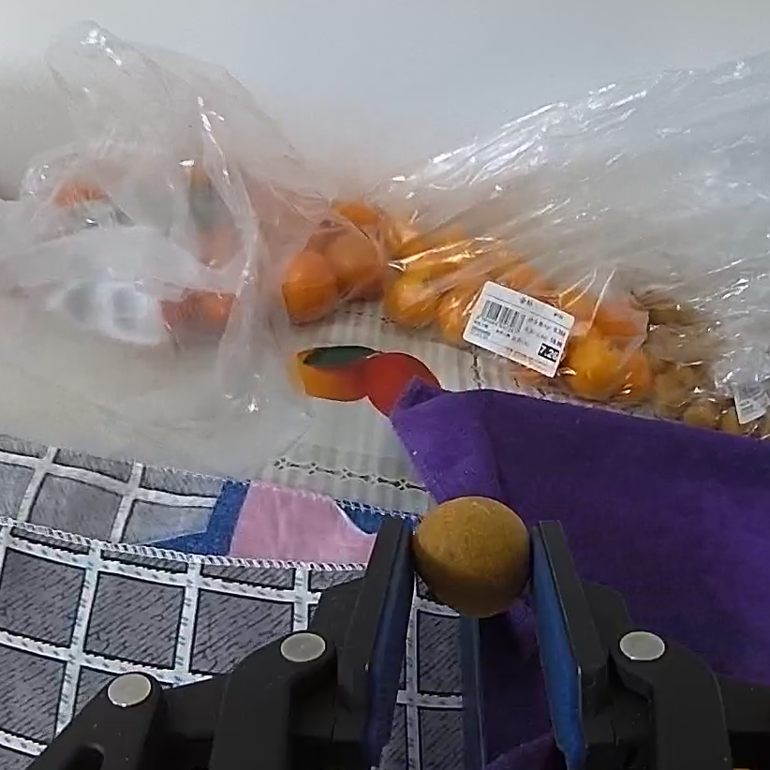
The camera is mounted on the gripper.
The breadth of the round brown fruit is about 2 centimetres.
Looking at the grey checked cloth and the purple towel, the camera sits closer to the grey checked cloth.
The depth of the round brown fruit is 11 centimetres.
